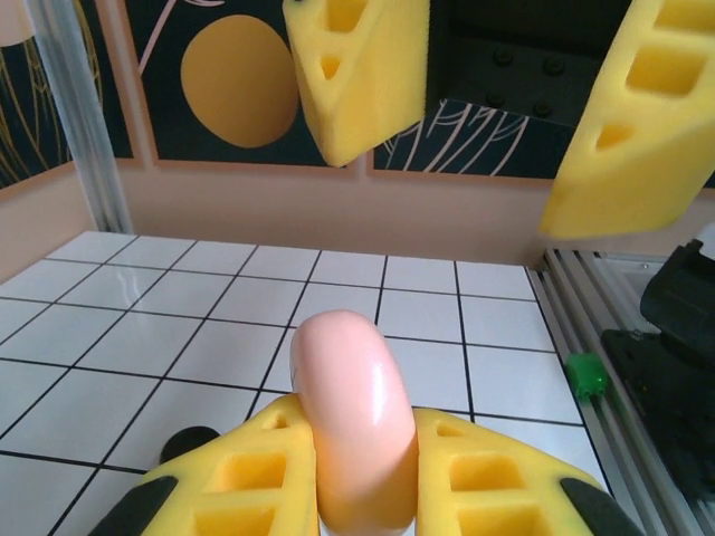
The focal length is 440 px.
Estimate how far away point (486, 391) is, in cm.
42.8
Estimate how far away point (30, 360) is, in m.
0.46
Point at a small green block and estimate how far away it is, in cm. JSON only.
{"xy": [587, 374], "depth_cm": 43.7}
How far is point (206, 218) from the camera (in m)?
0.75
